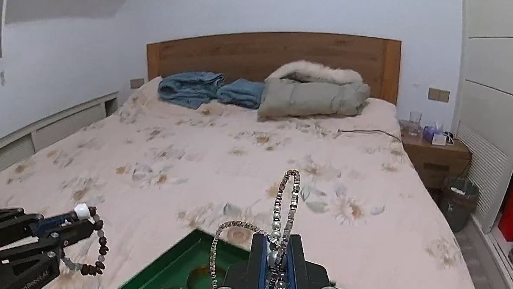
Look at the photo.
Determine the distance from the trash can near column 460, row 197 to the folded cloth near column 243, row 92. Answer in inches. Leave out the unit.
54.2
